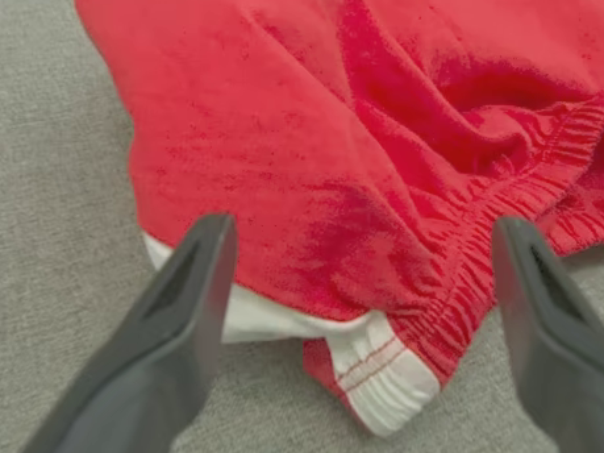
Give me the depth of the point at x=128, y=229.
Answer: Looks like 7.9 in.
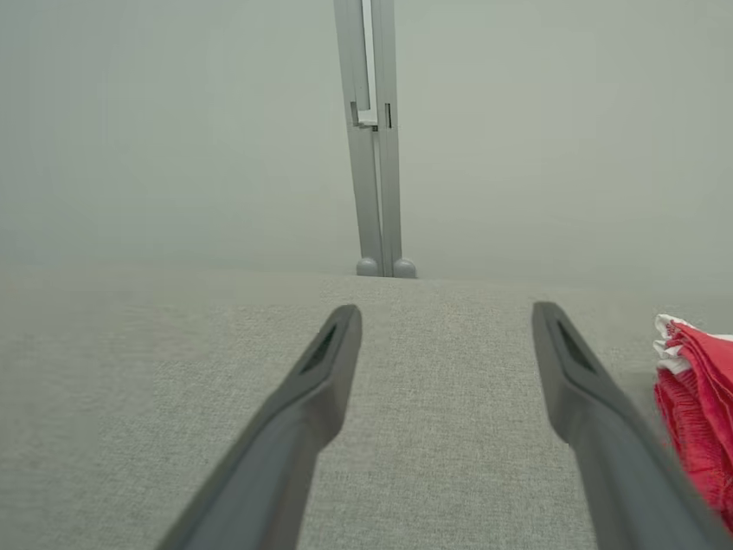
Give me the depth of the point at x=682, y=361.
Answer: Looks like 9.1 in.
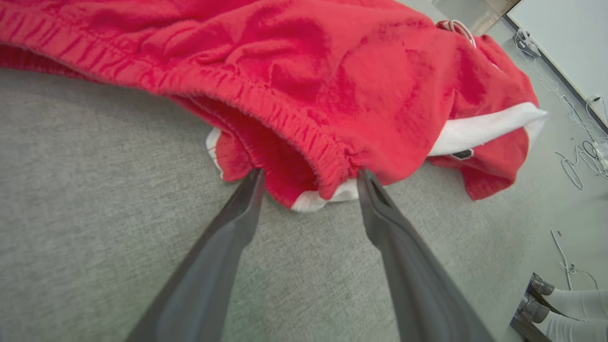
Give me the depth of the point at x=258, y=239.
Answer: Looks like 4.3 in.
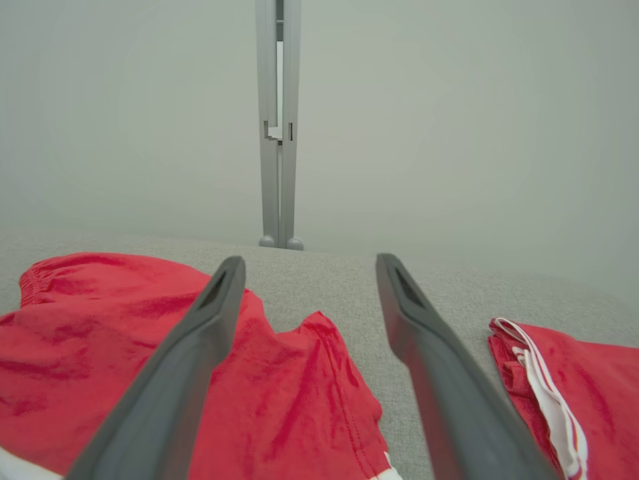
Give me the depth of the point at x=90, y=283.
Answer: Looks like 11.3 in.
